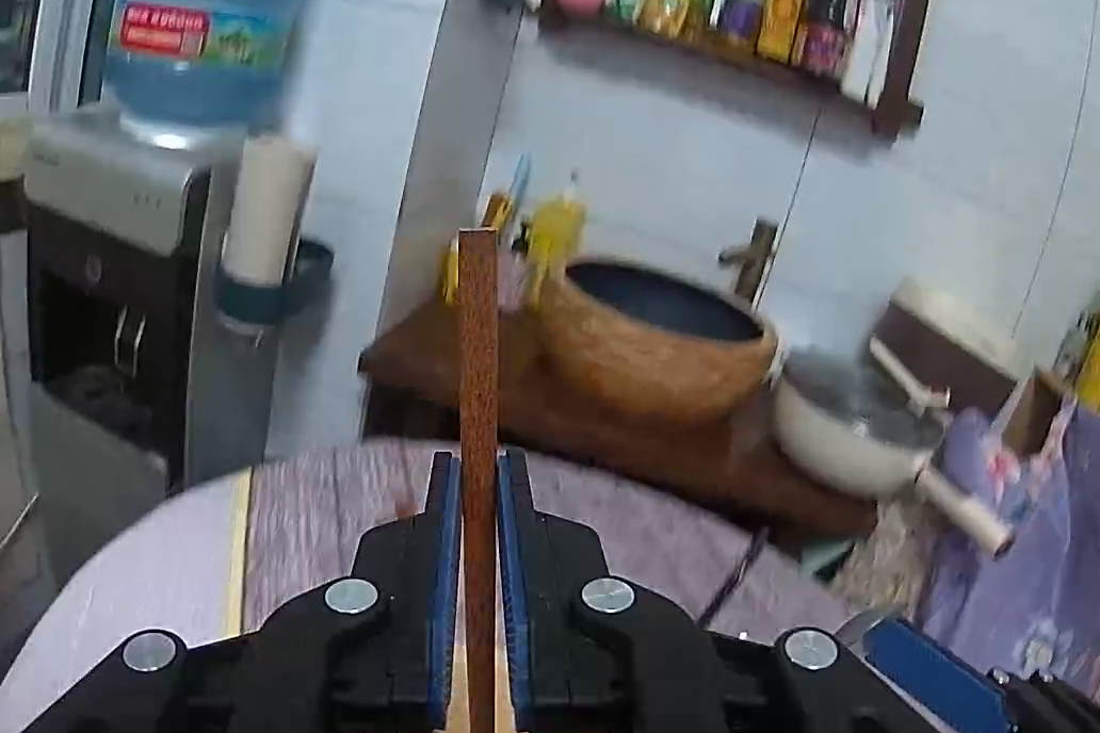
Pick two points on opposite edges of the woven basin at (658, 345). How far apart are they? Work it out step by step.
True span ~ 33.8 cm
Opposite edges: (540, 305), (758, 385)
Apparent span = sqrt((758 - 540)**2 + (385 - 305)**2) = 232 px
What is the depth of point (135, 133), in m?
0.737
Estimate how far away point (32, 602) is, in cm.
91.5
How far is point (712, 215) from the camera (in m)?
1.162
